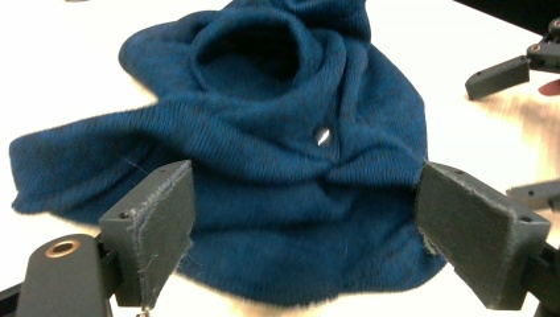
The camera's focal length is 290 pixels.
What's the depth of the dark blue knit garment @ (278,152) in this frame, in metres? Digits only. 0.163
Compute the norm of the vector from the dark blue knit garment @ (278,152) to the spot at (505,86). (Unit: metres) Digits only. 0.197
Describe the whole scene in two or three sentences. A dark blue, ribbed-looking knit item lies crumpled on a pale, brightly lit surface, with a small shiny spot near its middle. Two dark, worn gripper fingers reach in from the lower left and lower right. Parts of another dark mechanical device show at the right edge.
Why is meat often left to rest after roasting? Resting lets the juices settle back through the meat so that fewer run out when it is cut.
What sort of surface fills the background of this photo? A pale, brightly lit flat surface
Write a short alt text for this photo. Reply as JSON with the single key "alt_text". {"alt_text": "A crumpled dark blue knit fabric item lying on a pale surface, with dark gripper fingers in the foreground."}
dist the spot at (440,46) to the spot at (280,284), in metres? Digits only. 0.269
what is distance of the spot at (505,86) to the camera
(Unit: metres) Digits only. 0.225
